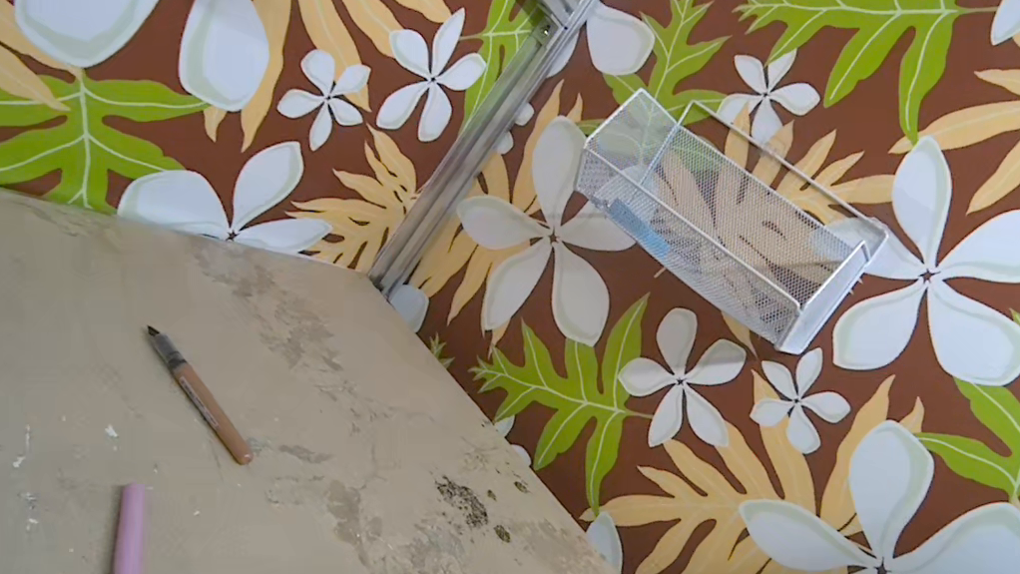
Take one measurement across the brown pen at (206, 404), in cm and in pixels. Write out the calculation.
True size ≈ 11.9 cm
Edge pixels: (149, 326), (249, 462)
Apparent size = √((249 - 149)² + (462 - 326)²) = 169 px
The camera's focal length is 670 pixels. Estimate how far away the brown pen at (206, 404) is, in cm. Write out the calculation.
Depth = focal length × true size / apparent size = 670 × 11.9 / 169 = 47.2 cm
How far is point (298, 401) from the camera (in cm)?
53.6
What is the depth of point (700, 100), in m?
0.753
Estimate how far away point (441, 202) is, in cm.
86.3
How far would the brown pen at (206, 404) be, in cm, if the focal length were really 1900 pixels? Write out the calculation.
Depth = focal length × true size / apparent size = 1900 × 11.9 / 169 = 133.8 cm
